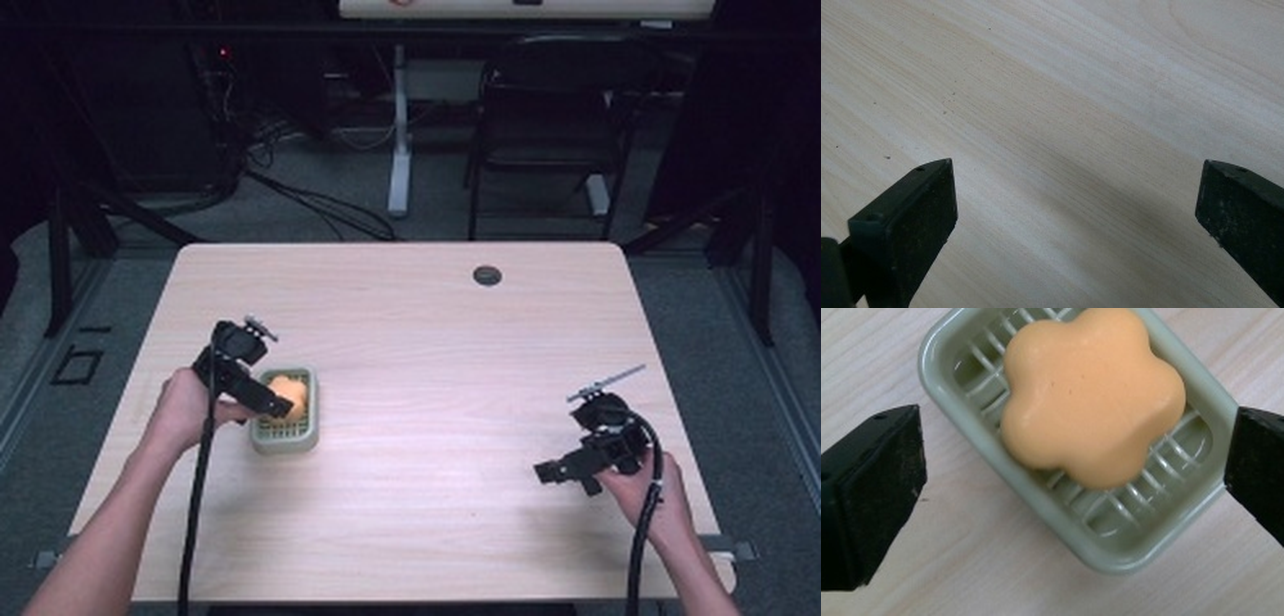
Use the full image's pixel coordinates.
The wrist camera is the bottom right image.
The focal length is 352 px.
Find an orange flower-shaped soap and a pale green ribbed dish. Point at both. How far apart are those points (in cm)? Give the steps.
Orange flower-shaped soap: pixel (1090, 394), depth: about 12.0 cm
Pale green ribbed dish: pixel (952, 332), depth: about 13.3 cm
Gap across the image: about 5.7 cm
Depth gap = 13.3 - 12.0 = 1.3 cm
Total distance = sqrt(gap across the image^2 + depth gap^2) = sqrt(5.7^2 + 1.3^2) = 5.8 cm
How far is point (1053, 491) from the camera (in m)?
0.137
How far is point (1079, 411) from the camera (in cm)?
11.9
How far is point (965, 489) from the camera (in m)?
0.163
